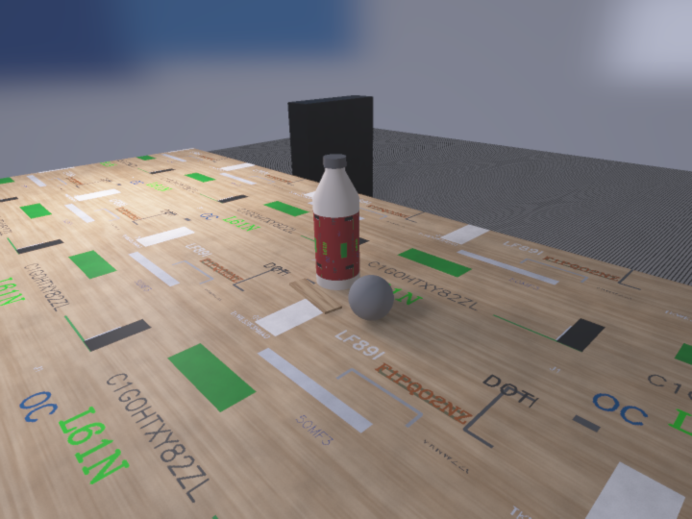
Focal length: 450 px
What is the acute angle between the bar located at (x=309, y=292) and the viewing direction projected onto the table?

Approx. 33°

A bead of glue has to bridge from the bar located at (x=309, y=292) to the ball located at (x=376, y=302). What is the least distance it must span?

Approx. 22 mm

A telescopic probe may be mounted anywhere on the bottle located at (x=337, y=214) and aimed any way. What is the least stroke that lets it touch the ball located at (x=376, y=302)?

Approx. 53 mm

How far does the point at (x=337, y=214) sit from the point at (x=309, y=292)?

Approx. 117 mm

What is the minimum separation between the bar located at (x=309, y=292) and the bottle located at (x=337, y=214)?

Approx. 8 mm

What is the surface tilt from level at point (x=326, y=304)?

Approx. 0°

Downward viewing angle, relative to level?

Approx. 25°

